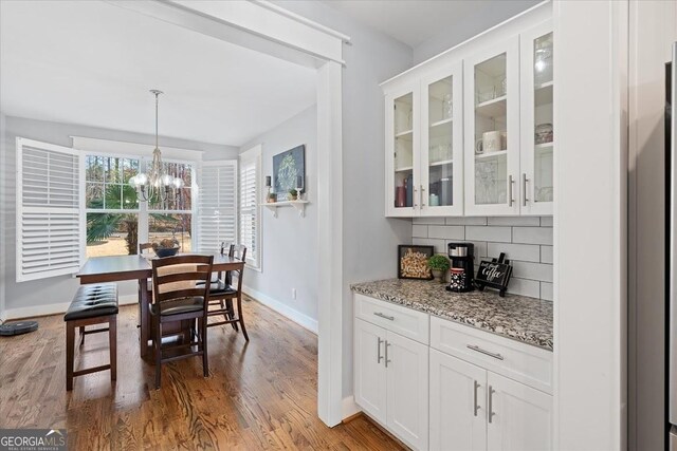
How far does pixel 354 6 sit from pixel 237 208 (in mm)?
4184

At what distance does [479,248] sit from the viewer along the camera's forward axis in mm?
2109

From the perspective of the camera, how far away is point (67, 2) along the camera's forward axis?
1988 millimetres

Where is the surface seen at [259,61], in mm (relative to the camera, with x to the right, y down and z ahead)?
(-662, -1377, 2758)

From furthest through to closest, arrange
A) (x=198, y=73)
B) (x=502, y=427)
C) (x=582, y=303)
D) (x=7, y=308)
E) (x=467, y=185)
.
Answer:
(x=7, y=308) > (x=198, y=73) > (x=467, y=185) > (x=502, y=427) > (x=582, y=303)

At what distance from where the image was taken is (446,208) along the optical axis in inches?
77.5

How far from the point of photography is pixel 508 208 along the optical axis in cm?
167

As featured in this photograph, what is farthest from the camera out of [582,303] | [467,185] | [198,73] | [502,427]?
[198,73]

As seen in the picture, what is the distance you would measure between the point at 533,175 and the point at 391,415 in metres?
1.50

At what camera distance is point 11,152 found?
4125 mm

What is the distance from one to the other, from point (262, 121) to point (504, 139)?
3434 mm

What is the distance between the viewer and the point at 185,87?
3.26 m

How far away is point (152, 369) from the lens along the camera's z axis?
287 centimetres

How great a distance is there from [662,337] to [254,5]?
216 cm

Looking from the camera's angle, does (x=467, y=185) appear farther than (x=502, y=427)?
Yes

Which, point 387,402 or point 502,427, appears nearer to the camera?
point 502,427

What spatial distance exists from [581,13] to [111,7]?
2.51m

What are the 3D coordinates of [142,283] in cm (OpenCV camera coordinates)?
(-182, 54, 304)

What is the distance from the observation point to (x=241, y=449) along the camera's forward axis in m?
1.86

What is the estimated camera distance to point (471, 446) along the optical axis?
4.84 ft

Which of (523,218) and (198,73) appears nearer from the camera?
(523,218)

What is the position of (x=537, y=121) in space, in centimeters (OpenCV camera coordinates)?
(96, -50, 158)

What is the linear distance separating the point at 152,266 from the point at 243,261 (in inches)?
42.4
